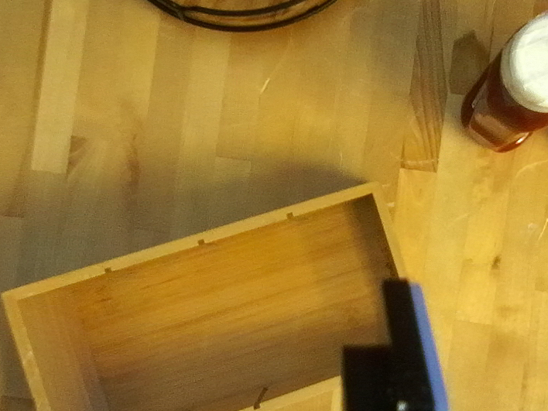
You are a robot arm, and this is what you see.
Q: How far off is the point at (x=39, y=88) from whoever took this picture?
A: Somewhere near 25.3 in.
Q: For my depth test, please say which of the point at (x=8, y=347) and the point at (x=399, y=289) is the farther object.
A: I'd go with the point at (x=8, y=347).
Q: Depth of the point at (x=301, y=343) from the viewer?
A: The depth is 23.8 in.
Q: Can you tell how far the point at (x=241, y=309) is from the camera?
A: Somewhere near 24.1 in.
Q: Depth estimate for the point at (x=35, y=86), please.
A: I'd estimate 25.3 in.
